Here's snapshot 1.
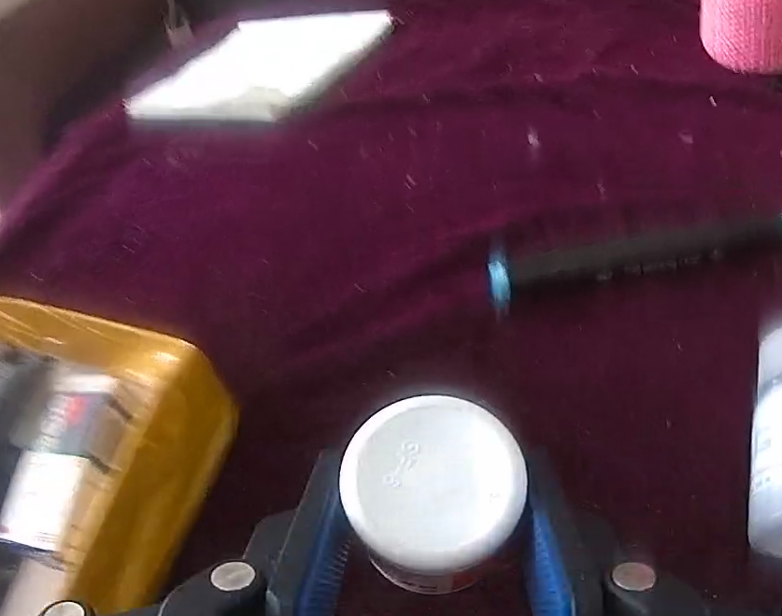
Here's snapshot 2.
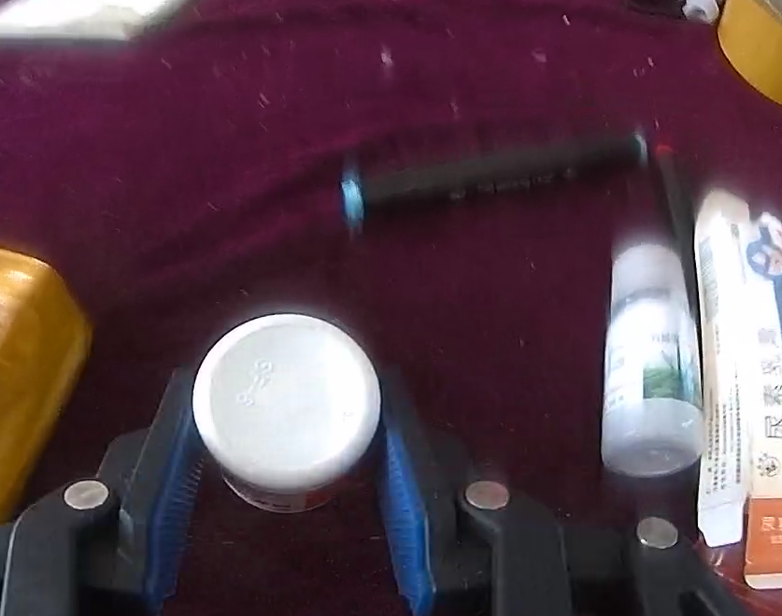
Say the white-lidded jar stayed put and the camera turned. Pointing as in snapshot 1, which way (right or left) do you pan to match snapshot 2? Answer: Right.
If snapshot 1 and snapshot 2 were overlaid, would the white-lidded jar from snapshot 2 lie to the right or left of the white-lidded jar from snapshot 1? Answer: Left.
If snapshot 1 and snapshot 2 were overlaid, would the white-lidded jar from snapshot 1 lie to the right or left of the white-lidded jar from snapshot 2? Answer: Right.
